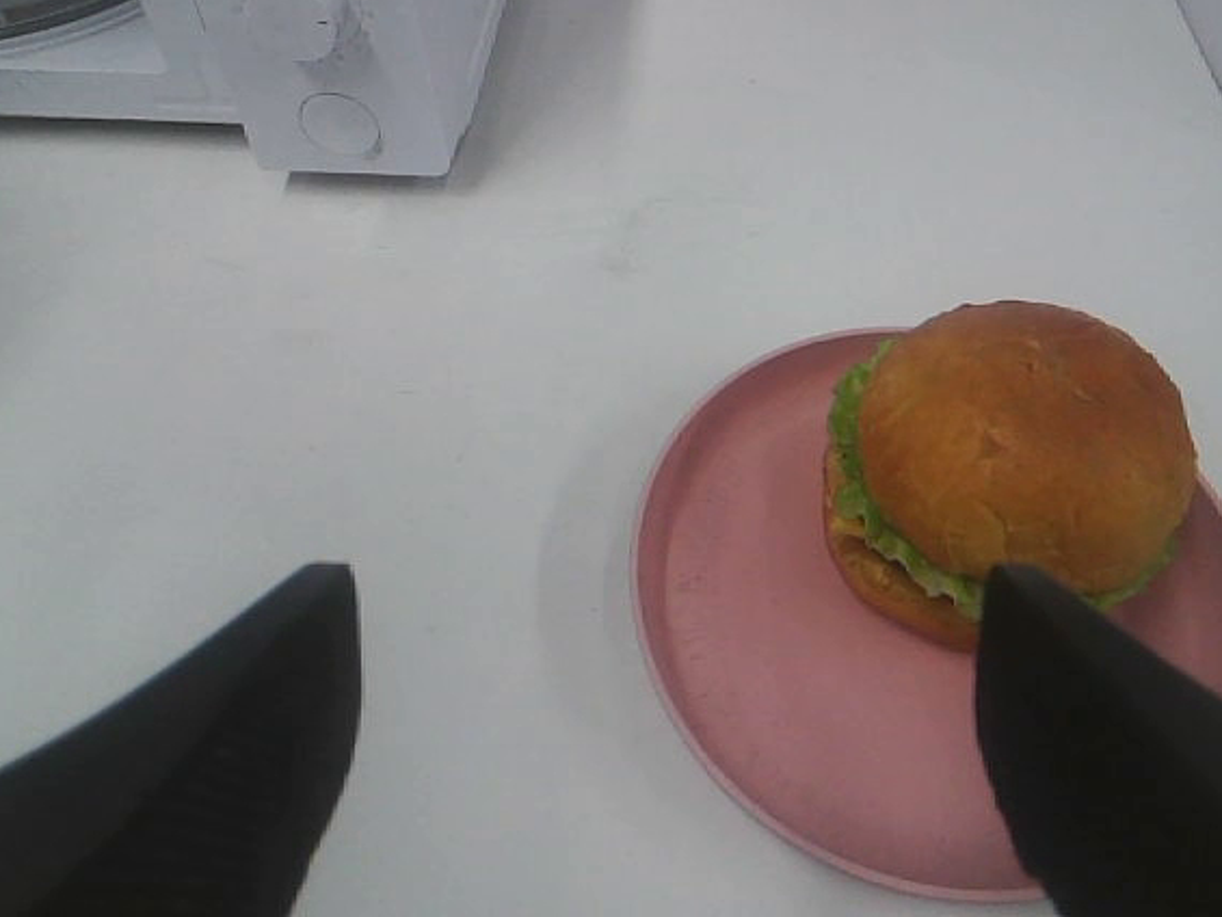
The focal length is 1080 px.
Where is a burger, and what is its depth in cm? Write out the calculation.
Location: (1011, 463)
Opposite edges: (827, 521), (1184, 411)
Size in pixels = sqrt((1184 - 827)^2 + (521 - 411)^2) = 374 px
Real size ≈ 11.7 cm
Depth = focal length * real size / size in pixels = 1080 * 11.7 / 374 = 33.8 cm
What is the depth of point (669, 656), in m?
0.369
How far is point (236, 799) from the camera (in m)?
0.087
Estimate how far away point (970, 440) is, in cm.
32.4
